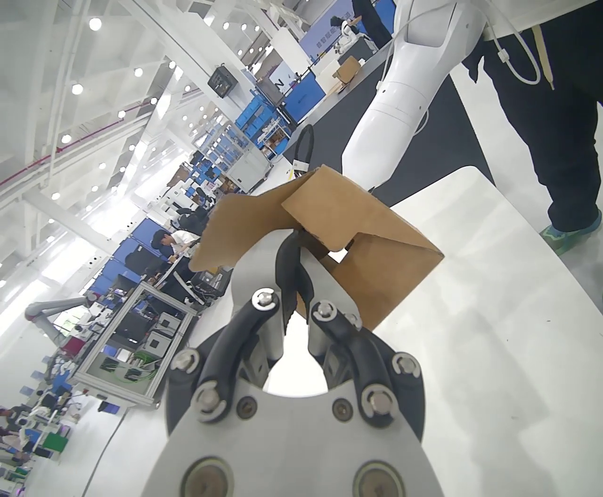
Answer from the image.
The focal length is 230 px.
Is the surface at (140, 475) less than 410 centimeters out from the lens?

Yep

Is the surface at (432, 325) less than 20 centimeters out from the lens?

Nope

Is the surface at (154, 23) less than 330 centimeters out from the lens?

Nope

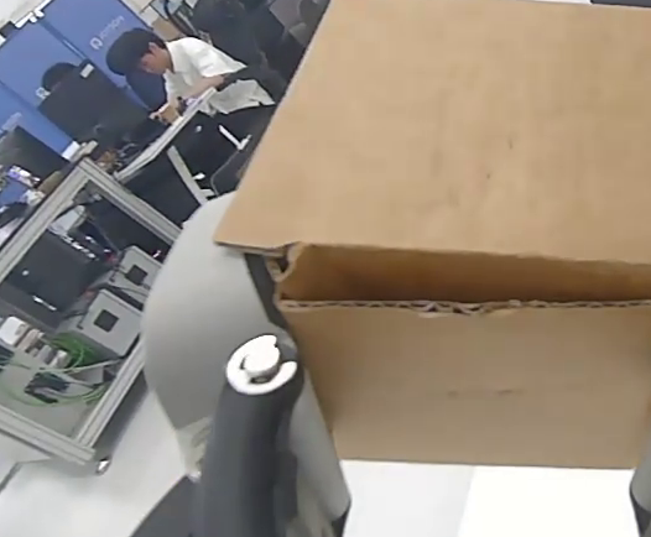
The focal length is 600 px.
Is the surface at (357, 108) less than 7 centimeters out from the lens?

Nope

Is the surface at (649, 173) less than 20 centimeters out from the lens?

Yep

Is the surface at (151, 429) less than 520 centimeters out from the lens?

Yep

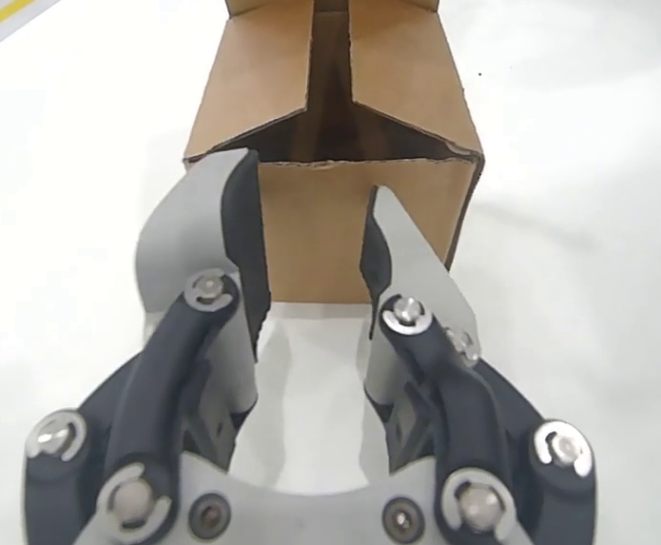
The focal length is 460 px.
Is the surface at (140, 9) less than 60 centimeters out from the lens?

Yep

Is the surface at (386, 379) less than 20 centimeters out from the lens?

Yep

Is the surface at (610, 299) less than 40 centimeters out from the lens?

Yep

